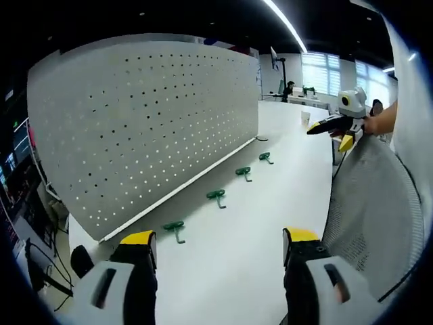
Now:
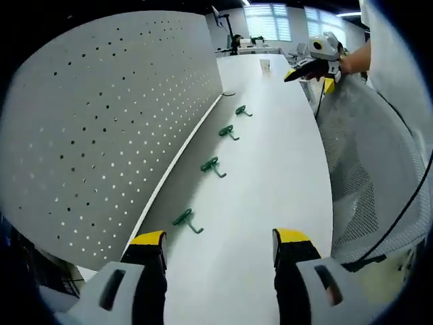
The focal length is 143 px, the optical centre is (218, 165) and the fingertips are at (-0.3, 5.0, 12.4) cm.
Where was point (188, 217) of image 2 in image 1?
[178, 228]
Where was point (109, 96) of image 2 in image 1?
[151, 109]
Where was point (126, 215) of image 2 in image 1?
[131, 204]
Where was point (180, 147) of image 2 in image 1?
[199, 173]
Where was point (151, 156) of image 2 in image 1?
[171, 169]
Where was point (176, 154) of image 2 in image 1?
[193, 176]
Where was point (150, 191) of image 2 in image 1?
[159, 197]
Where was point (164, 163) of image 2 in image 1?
[179, 179]
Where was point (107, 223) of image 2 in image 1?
[113, 201]
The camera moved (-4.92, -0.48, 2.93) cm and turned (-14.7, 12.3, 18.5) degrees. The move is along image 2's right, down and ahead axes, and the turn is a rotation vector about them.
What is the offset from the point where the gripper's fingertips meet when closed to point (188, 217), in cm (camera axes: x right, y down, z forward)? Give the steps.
Match in image 1: (178, 228)
Lens distortion: small
Corrected for the turn = (178, 228) rotated by (14.7, -12.3, -18.5) degrees = (165, 205)
Shift in x = 165 - 188 = -23 px
Pixels from centre = 165 - 218 = -53 px
Depth = (focal length * move right - pixels from centre * move ahead) / shift = (143 * (-4.92) - (-53) * 2.93) / (-23) = (-703.56 - (-155.29)) / (-23) = -548.27 / (-23) = 23.8 cm
Right of the camera ≈ -5.3 cm
Down from the camera ≈ 9.3 cm
From the fingertips = (right, down, depth) - fingertips = (-5.3, 9.3, 23.8) - (-0.3, 5.0, 12.4) = (-5.0, 4.3, 11.4) cm
Between the fingers? no
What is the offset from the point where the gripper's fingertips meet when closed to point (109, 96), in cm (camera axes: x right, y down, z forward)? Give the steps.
Match in image 1: (151, 109)
Lens distortion: too large to triangulate
Estimated depth ≈ 15.4 cm
Right of the camera ≈ -16.9 cm
Down from the camera ≈ -10.7 cm
From the fingertips = (right, down, depth) - fingertips = (-16.9, -10.7, 15.4) - (-0.3, 5.0, 12.4) = (-16.6, -15.7, 3.0) cm
Between the fingers? no
